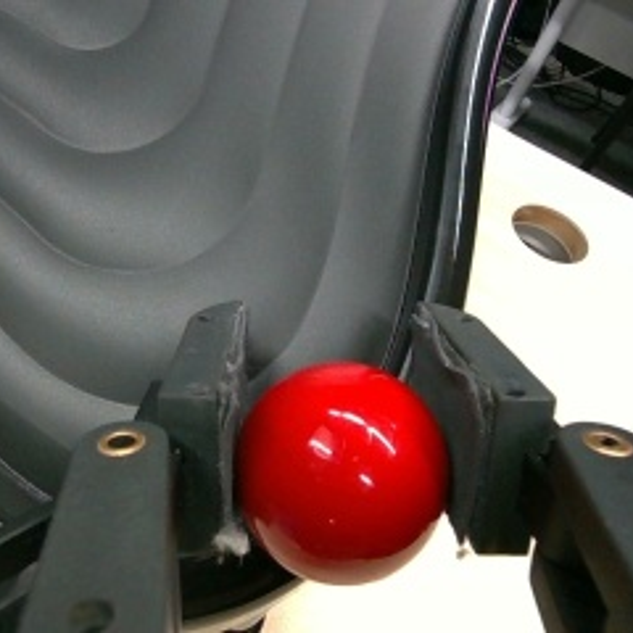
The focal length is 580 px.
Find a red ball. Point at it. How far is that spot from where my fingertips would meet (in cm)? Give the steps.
Where the fingertips would meet: at (324, 349), depth ≈ 11.2 cm
Red ball: at (341, 468), depth ≈ 8.1 cm
Ahead = object depth − fingertip depth = 8.1 − 11.2 = -3.1 cm
Right of the fingertips ≈ 0.0 cm
Down from the fingertips ≈ 1.5 cm
Straight-line distance = √(ahead² + right² + down²) = √((-3.1)² + 0.0² + 1.5²) = 3.4 cm
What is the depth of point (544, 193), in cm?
37.5
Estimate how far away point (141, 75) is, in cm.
18.0
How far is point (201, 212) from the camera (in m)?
0.174
